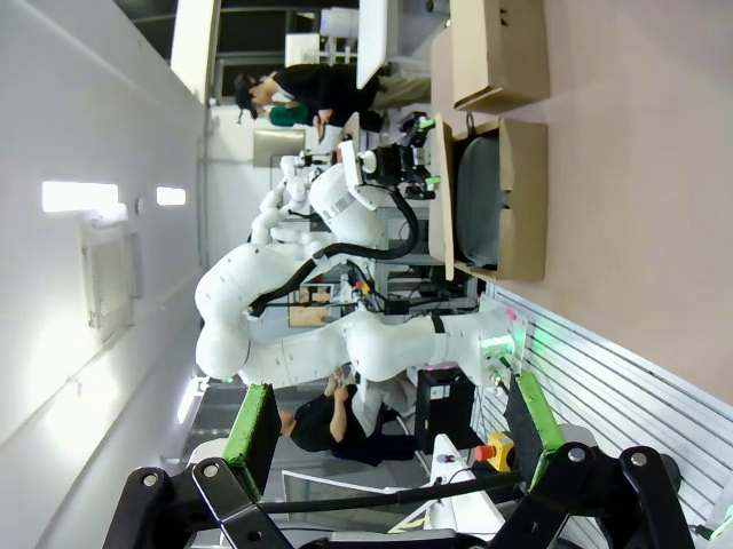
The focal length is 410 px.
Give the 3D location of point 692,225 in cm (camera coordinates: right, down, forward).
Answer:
(32.7, -5.8, 32.7)

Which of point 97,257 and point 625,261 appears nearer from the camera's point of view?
point 625,261

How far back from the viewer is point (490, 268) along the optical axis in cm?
71.3

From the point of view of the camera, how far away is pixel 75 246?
7.189 feet

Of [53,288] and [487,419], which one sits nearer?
[487,419]

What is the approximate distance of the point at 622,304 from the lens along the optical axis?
17.20 inches

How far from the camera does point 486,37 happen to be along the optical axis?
51.6 cm

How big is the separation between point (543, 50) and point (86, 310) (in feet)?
9.188

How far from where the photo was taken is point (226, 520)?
0.268ft

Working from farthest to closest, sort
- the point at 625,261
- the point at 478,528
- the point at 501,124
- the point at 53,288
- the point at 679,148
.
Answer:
1. the point at 53,288
2. the point at 478,528
3. the point at 501,124
4. the point at 625,261
5. the point at 679,148

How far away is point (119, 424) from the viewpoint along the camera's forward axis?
2.583 meters

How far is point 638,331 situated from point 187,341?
4.786 m

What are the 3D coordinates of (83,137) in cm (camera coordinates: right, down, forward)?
(-188.7, -96.9, 221.4)

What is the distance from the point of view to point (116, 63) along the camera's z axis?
254.3cm

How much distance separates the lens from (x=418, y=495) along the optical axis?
575mm

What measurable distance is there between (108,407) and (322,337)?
2393mm

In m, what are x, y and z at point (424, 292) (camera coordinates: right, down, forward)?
(0.410, 0.064, 2.948)

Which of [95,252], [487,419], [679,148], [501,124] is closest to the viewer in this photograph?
[679,148]

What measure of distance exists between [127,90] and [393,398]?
3.342 m

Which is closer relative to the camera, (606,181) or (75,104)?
(606,181)

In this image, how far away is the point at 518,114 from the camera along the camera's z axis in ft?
2.109

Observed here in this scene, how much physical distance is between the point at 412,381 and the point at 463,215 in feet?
8.143

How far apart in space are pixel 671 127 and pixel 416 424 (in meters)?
2.557
